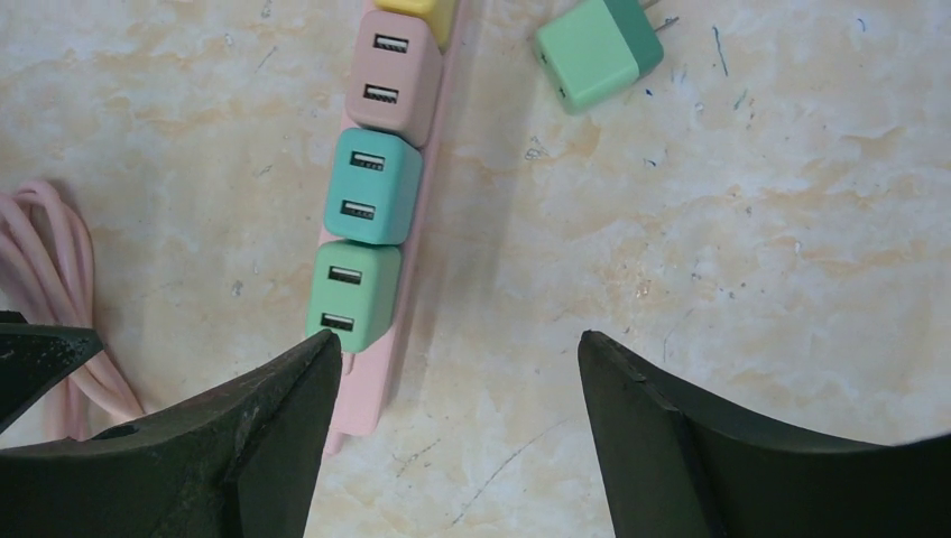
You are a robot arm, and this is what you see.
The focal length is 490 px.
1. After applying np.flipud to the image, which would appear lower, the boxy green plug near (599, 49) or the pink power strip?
The boxy green plug.
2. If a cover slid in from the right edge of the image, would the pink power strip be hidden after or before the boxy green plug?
After.
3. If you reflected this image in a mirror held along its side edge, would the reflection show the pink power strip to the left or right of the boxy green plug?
Right.
